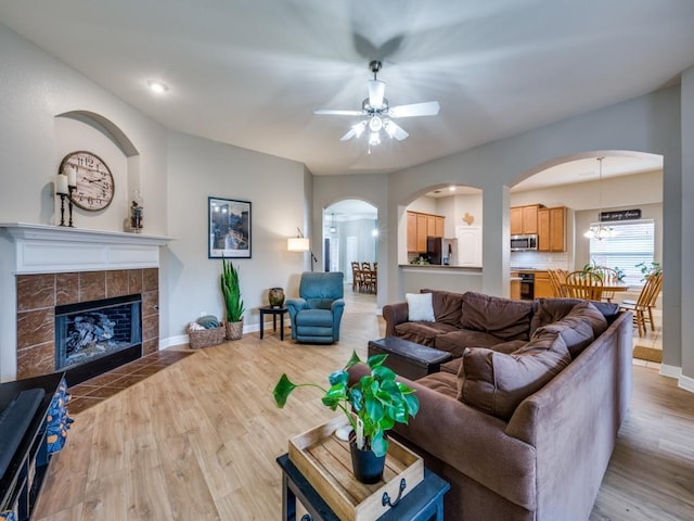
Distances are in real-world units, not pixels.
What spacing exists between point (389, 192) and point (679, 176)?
4055mm

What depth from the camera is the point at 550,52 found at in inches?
98.0

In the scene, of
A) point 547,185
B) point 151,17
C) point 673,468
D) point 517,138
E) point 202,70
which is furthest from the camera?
point 547,185

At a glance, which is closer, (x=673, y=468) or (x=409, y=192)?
(x=673, y=468)

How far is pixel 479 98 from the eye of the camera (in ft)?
10.5

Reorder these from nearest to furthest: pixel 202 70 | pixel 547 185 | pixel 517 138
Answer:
pixel 202 70 < pixel 517 138 < pixel 547 185

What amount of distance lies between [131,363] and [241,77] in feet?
11.1

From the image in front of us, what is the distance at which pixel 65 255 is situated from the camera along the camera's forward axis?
8.79ft

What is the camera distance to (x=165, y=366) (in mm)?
3334

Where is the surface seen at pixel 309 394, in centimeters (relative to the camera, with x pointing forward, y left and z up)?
(267, 34, -123)

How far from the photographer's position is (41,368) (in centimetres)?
246

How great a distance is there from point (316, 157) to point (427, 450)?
15.7 feet

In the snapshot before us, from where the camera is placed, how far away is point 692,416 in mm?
2320

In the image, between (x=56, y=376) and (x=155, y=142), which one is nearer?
(x=56, y=376)

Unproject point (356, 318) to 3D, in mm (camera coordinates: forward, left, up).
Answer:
(5895, -187, -1175)

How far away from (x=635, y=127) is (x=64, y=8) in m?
5.38

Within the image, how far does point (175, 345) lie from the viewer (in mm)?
4055

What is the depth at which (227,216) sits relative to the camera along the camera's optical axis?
15.0 feet

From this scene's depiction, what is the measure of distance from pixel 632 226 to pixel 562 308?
5.49m

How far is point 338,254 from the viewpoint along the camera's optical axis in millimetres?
13031

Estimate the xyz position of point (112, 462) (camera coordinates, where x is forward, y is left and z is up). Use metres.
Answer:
(1.82, 1.47, -1.26)

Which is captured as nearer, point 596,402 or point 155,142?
point 596,402

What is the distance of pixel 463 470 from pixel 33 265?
3408 mm
